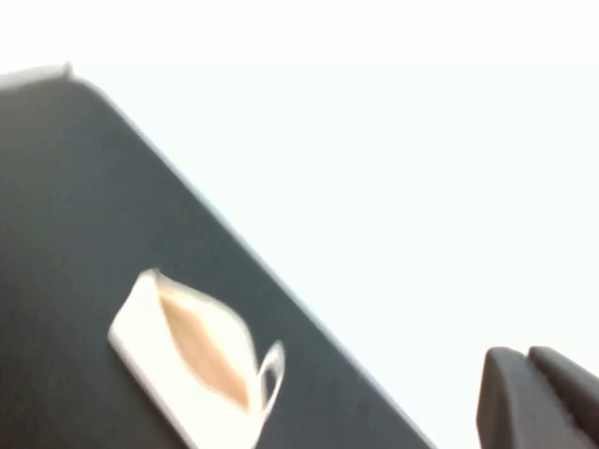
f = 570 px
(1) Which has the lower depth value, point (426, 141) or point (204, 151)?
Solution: Point (426, 141)
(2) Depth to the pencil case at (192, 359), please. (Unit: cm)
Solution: 62.3 centimetres
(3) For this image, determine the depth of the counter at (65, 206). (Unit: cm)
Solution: 67.2 centimetres
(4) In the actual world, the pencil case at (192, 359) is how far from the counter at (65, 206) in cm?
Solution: 23.7 centimetres
